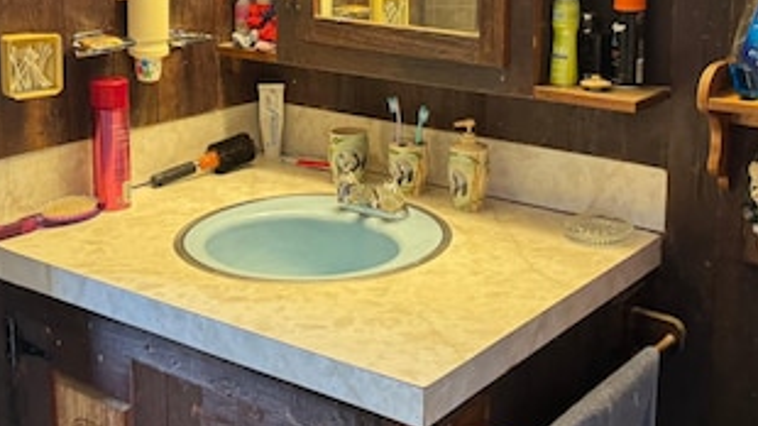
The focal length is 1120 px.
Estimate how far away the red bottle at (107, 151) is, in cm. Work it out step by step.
Opposite edges: (109, 76), (114, 211)
Actual span: about 24.0 cm
Apparent span = sqrt((114 - 109)^2 + (211 - 76)^2) = 135 px
Distance from the camera = focal length * actual span / apparent span = 1120 * 24.0 / 135 = 199.1 cm
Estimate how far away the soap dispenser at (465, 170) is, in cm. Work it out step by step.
Opposite edges: (467, 118), (467, 211)
Actual span: about 16.7 cm
Apparent span = 211 - 118 = 93 px
Distance from the camera = focal length * actual span / apparent span = 1120 * 16.7 / 93 = 201.1 cm
